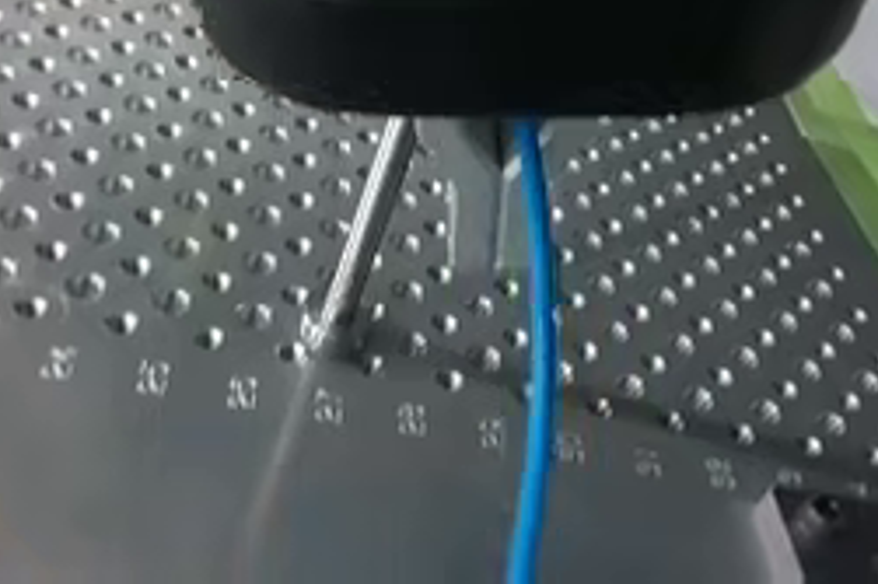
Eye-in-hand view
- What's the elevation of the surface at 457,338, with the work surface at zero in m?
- 0.000 m
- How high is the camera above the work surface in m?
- 0.179 m
